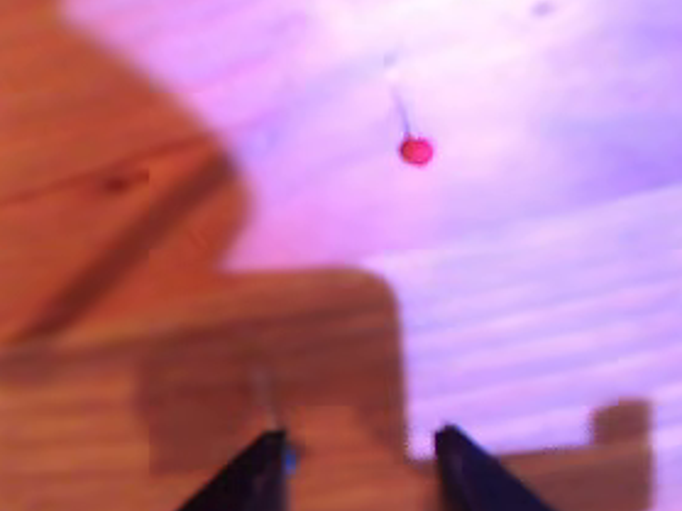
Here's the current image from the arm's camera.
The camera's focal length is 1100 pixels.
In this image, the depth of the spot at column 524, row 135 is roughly 143mm.
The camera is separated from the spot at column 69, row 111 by 134mm.
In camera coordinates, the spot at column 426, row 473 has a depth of 153mm.
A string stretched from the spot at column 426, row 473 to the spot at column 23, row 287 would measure 60mm.
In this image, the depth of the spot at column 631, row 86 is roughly 143mm.
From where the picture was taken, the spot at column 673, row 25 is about 142mm away.
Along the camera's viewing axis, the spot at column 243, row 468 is 120mm out.
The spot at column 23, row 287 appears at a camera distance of 138mm.
